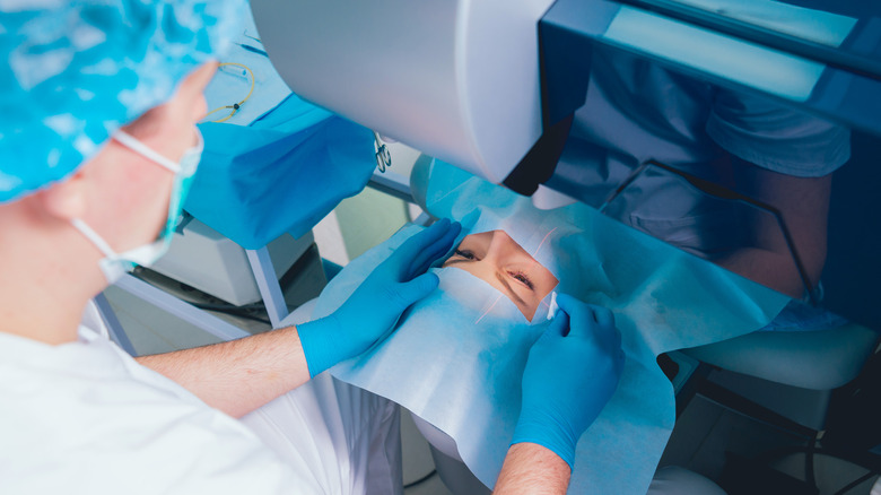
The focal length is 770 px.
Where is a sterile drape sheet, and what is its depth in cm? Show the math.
Position in the image: (497, 340)
Edges: (317, 317), (785, 303)
Span in the image = sqrt((785 - 317)**2 + (317 - 303)**2) = 468 px
Physical span ~ 63.6 cm
Distance from the camera = focal length * physical span / span in the image = 770 * 63.6 / 468 = 104.6 cm
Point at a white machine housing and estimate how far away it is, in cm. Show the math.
Position in the image: (224, 262)
Edges: (156, 262), (295, 261)
Span in the image = sqrt((295 - 156)**2 + (262 - 261)**2) = 139 px
Physical span ~ 27.2 cm
Distance from the camera = focal length * physical span / span in the image = 770 * 27.2 / 139 = 150.7 cm
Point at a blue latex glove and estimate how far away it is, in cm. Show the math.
Position in the image: (568, 378)
Edges: (543, 445), (593, 305)
Span in the image = sqrt((593 - 543)**2 + (445 - 305)**2) = 149 px
Physical span ~ 18.7 cm
Distance from the camera = focal length * physical span / span in the image = 770 * 18.7 / 149 = 96.6 cm
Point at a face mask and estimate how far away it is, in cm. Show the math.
Position in the image: (175, 209)
Edges: (107, 281), (197, 129)
Span in the image = sqrt((197 - 107)**2 + (281 - 129)**2) = 177 px
Physical span ~ 16.1 cm
Distance from the camera = focal length * physical span / span in the image = 770 * 16.1 / 177 = 70.0 cm
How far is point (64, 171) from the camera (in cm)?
61.7
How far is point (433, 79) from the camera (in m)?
0.684
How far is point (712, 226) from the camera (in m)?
0.748
